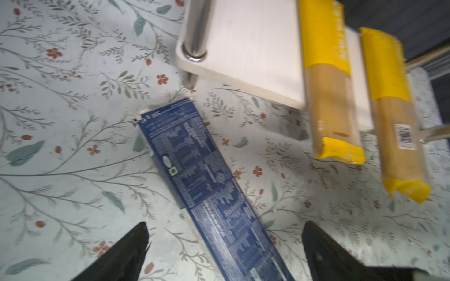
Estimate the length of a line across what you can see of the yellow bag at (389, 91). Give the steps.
True size ≈ 28.7 cm
Endpoints: (379, 31), (408, 196)
Apparent size = √((408 − 379)² + (196 − 31)²) = 168 px
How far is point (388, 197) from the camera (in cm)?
34.0
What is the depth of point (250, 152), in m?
0.26
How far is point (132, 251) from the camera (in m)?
0.08
